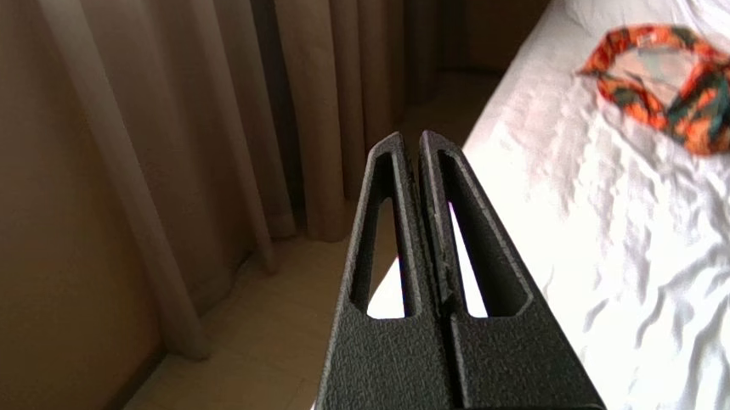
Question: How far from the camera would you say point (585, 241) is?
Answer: Approx. 86.0 centimeters

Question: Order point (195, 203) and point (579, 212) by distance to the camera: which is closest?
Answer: Point (579, 212)

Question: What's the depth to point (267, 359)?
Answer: Approx. 141.7 centimeters

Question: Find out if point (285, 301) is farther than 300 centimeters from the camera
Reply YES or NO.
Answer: NO

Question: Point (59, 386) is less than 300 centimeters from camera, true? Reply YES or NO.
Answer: YES

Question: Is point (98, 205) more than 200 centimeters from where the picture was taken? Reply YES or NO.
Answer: NO

